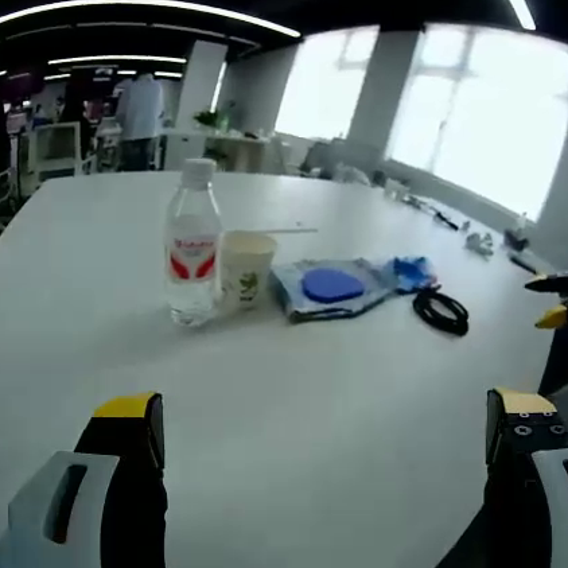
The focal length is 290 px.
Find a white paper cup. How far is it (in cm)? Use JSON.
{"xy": [248, 265], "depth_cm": 31.1}
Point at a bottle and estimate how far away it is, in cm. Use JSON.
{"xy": [194, 226], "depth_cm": 24.0}
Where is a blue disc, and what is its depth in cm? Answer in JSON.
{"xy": [325, 286], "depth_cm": 42.2}
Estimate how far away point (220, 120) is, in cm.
295.6
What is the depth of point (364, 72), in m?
2.838
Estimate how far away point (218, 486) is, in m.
0.155
